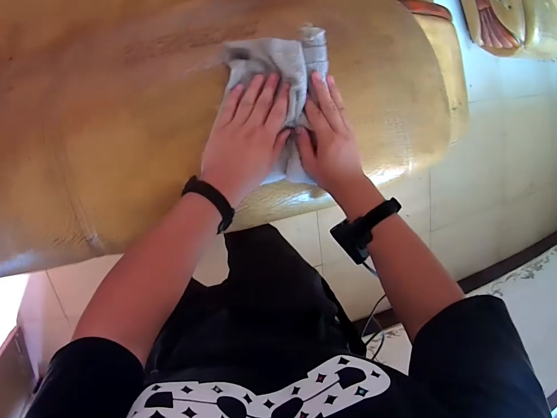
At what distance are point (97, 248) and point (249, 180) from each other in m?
0.277

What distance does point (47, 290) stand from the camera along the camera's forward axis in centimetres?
133.8

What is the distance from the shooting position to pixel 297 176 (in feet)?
1.657

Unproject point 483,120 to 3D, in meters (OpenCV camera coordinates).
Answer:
(1.168, -0.474, 1.662)

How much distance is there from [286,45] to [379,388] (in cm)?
43.0

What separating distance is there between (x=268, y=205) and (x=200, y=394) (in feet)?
1.087

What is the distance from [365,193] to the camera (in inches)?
19.48

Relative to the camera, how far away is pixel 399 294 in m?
0.424

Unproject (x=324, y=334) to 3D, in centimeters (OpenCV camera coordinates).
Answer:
(7.2, 18.3, 48.8)

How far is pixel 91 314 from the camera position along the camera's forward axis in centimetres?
29.7

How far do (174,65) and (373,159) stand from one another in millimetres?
347

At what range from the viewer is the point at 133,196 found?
0.475m

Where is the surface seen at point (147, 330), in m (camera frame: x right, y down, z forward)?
(-0.128, 0.124, 0.320)

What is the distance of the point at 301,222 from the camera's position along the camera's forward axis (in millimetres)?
1386

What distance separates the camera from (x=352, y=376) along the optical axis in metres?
0.278

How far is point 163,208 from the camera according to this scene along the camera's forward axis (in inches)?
19.64
